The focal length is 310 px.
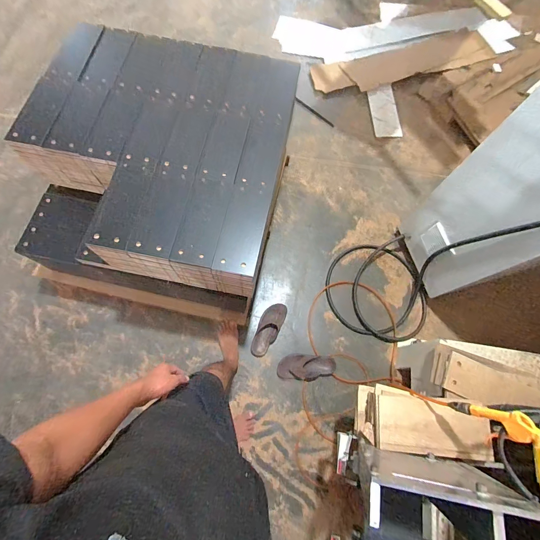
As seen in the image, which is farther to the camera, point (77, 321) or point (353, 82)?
point (353, 82)

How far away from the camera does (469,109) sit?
5.520 ft

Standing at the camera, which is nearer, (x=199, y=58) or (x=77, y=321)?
(x=199, y=58)

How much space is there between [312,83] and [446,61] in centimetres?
83.9

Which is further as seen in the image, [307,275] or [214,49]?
[307,275]

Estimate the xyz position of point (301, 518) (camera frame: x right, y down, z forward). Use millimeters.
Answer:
(124, 977, 1208)

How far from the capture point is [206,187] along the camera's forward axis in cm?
100.3

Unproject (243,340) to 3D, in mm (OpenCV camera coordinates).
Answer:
(-127, 334, 1438)

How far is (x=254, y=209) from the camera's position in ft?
3.24

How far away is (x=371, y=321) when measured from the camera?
1.46 m

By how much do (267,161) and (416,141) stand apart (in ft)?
4.07

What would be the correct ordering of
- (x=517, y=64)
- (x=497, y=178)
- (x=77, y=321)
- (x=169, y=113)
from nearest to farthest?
(x=497, y=178) → (x=169, y=113) → (x=77, y=321) → (x=517, y=64)

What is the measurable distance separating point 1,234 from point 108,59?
39.97 inches

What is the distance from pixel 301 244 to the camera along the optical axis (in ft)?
5.12

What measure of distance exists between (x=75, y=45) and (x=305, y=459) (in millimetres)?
1863

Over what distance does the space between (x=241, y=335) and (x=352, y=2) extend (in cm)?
239.3

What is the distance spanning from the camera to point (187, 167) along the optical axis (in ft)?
3.35

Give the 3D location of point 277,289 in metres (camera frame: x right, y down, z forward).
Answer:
(0.036, 0.096, 1.508)

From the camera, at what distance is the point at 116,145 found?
3.410ft

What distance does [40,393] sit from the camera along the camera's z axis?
130.1cm

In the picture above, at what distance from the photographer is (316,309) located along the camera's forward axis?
146.6 cm

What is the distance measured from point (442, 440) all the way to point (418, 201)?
1287mm

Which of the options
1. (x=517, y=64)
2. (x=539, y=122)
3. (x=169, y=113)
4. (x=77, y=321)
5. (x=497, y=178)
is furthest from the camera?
(x=517, y=64)
